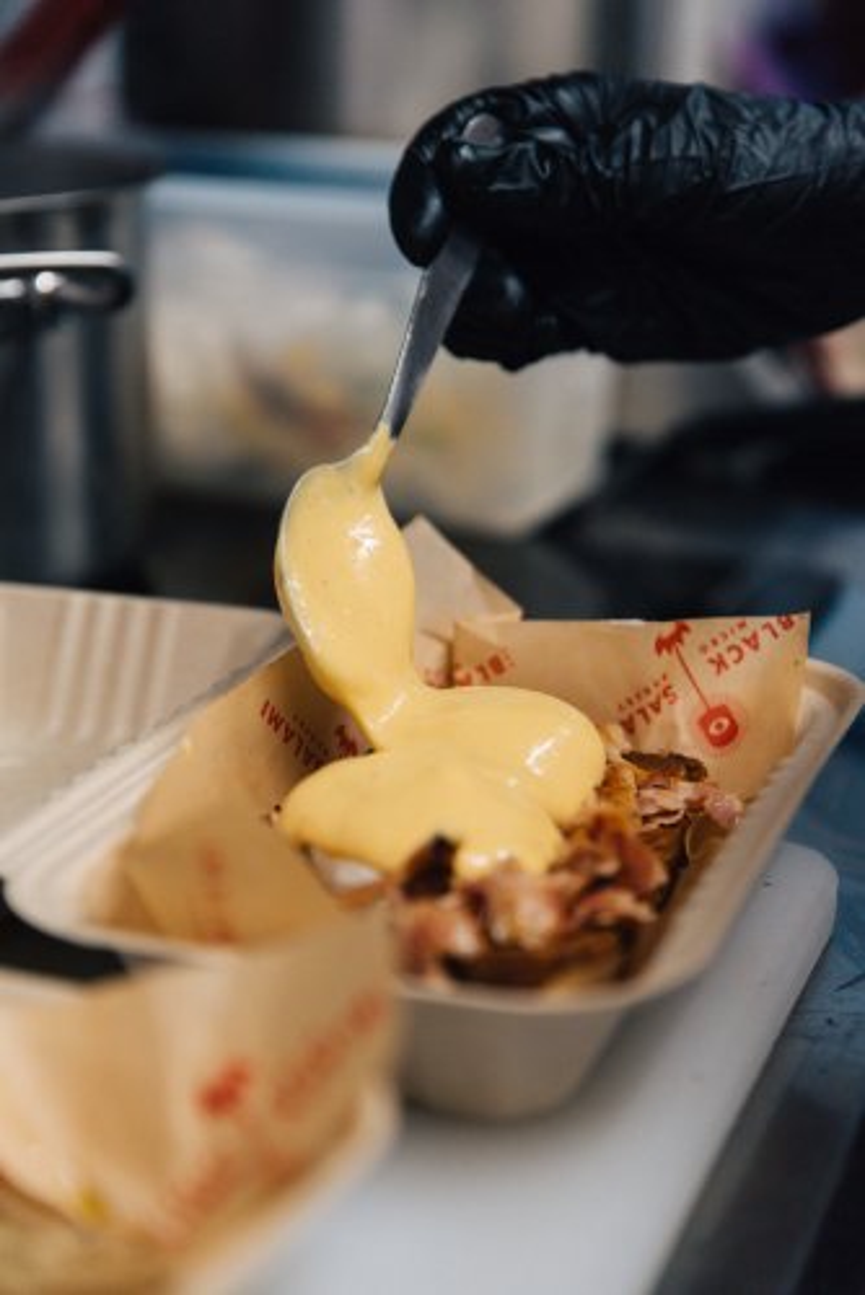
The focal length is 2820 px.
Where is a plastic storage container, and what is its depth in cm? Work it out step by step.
Position in the image: (330, 361)
Edge pixels: (154, 257), (584, 490)
Span in pixels = √((584 - 154)² + (490 - 257)²) = 489 px
Real span ≈ 24.5 cm
Depth = focal length × real span / span in pixels = 2820 × 24.5 / 489 = 141.3 cm
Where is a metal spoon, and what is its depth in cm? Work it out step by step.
Position in the image: (433, 301)
Edge pixels: (392, 436), (493, 117)
Span in pixels = √((493 - 392)² + (436 - 117)²) = 335 px
Real span ≈ 11.3 cm
Depth = focal length × real span / span in pixels = 2820 × 11.3 / 335 = 95.1 cm
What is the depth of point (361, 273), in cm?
139.6
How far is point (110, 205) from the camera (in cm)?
119.5
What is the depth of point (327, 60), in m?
1.530
